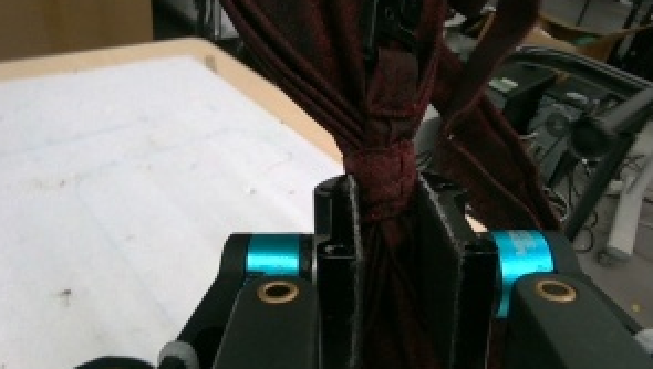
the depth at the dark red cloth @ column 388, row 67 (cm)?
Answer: 9.7cm, roughly.
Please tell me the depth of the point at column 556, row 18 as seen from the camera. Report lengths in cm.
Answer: I'd estimate 277.0cm.
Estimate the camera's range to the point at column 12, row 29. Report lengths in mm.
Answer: The camera is 1622mm from the point at column 12, row 29.
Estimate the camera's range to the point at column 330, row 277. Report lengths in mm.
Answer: Roughly 80mm.
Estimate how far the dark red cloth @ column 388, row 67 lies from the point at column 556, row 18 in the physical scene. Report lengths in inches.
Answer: Around 123.0in.
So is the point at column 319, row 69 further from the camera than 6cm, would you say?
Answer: Yes
